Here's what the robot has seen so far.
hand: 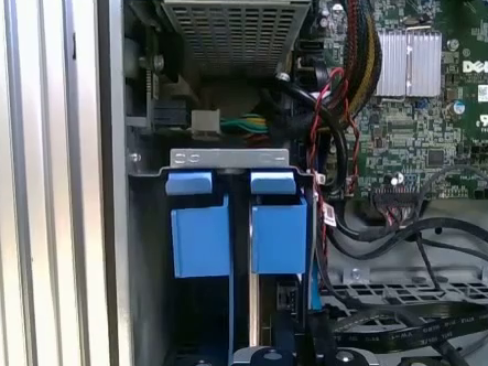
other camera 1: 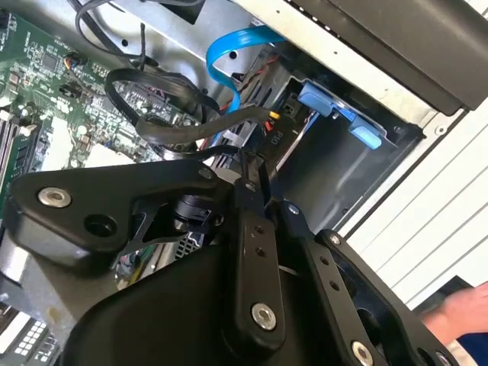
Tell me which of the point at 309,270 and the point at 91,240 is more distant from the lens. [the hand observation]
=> the point at 91,240
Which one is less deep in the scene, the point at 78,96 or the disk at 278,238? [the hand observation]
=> the disk at 278,238
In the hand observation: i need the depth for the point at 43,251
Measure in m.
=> 0.319 m
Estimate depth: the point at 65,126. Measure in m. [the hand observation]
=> 0.316 m
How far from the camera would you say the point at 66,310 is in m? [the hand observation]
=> 0.321 m
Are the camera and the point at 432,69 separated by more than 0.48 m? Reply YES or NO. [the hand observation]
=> NO
